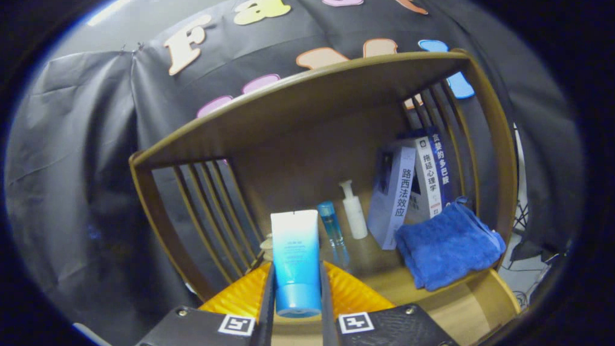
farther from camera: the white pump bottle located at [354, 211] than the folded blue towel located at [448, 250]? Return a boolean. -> true
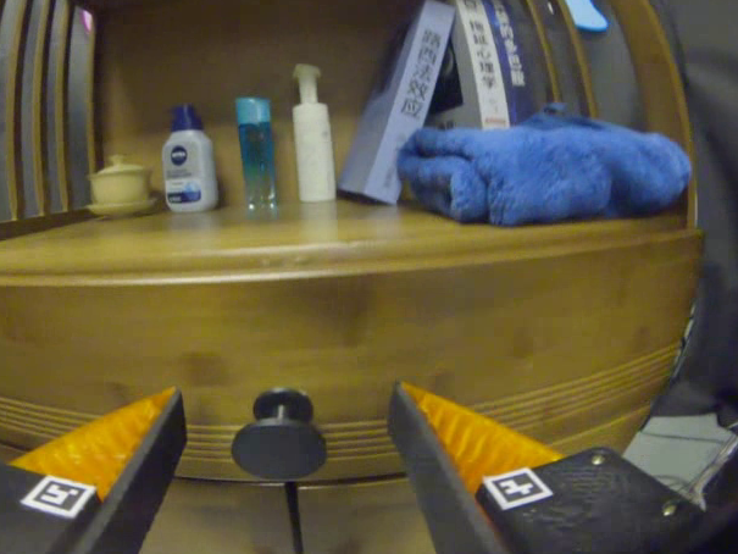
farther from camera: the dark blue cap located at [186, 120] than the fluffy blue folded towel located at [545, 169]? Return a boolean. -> true
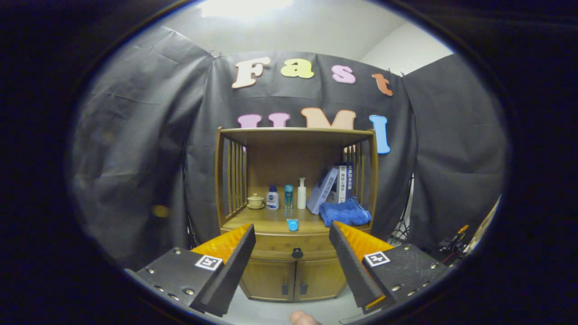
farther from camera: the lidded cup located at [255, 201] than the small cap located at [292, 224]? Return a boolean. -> true
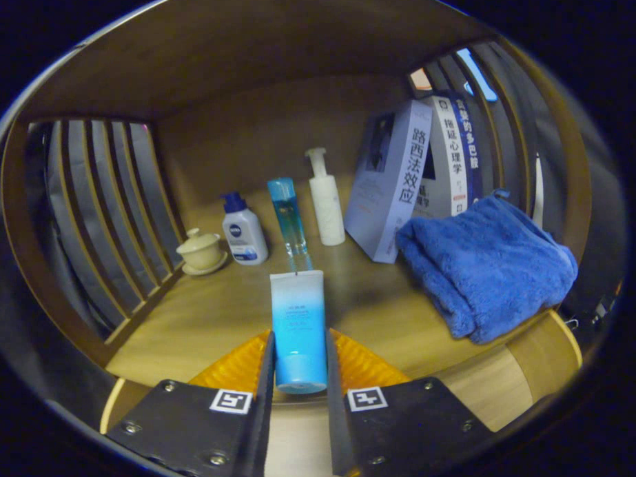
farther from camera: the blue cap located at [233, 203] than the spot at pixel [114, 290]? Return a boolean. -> true
